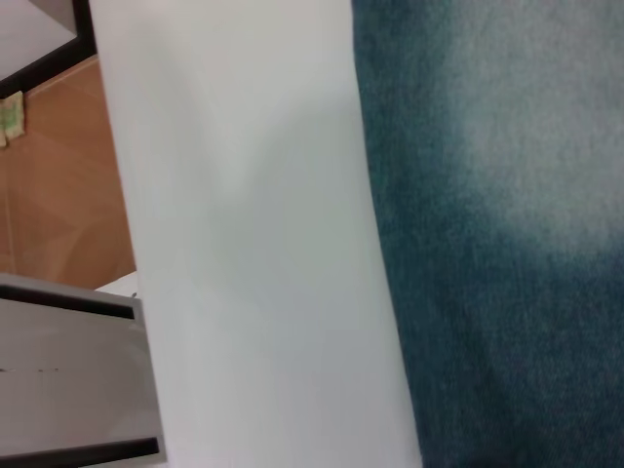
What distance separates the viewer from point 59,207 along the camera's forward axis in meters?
1.296

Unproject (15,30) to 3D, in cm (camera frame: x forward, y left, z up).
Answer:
(124.5, 63.5, 42.9)

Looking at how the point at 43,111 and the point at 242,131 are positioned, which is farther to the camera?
the point at 43,111

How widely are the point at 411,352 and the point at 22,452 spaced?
40.2 centimetres

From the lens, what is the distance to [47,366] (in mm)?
541

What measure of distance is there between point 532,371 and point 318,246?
0.312 feet

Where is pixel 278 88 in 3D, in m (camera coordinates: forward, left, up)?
(0.271, 0.018, 0.068)

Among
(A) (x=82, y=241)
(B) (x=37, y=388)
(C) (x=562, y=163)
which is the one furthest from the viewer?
(A) (x=82, y=241)

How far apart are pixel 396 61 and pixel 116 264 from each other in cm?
106.1

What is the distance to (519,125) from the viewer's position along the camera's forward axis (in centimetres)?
23.0

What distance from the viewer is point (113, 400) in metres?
0.610

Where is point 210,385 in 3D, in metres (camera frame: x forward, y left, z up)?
(0.252, 0.046, -0.064)

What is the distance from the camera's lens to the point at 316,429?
0.232 m

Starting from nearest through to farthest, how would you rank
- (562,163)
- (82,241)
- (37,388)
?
(562,163)
(37,388)
(82,241)

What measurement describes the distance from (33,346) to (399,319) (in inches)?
16.70

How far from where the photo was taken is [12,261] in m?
1.308

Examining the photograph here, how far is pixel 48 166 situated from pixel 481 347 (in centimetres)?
131.6

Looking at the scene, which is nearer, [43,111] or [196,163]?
[196,163]

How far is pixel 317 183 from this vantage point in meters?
0.254

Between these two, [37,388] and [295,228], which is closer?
[295,228]

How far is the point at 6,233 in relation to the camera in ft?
4.367

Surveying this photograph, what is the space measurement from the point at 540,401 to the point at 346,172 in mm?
115

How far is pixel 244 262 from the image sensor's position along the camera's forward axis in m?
0.259
